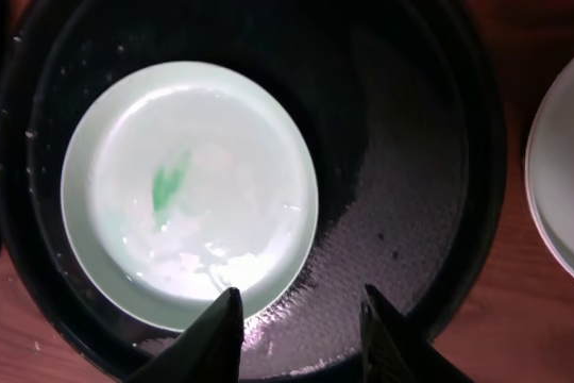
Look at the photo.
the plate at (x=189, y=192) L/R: left
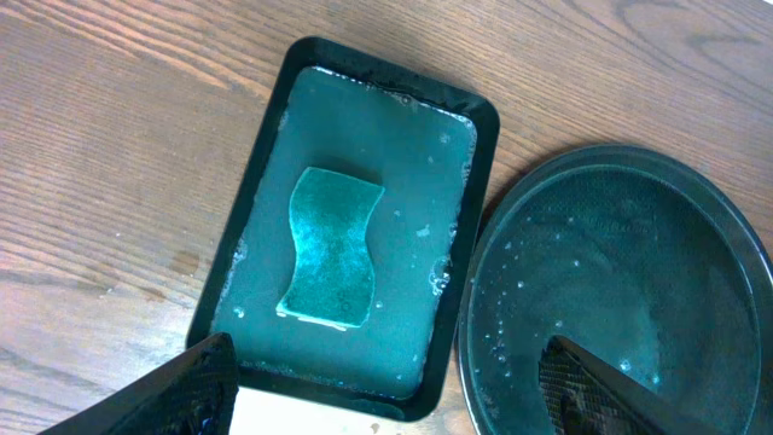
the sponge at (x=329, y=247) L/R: left
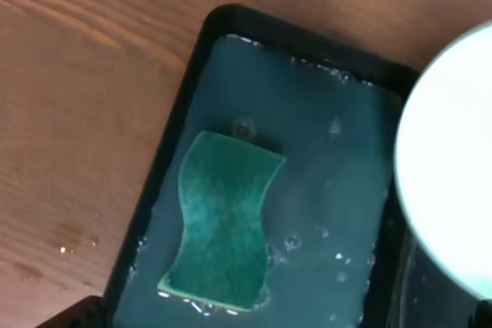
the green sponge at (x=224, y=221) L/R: left
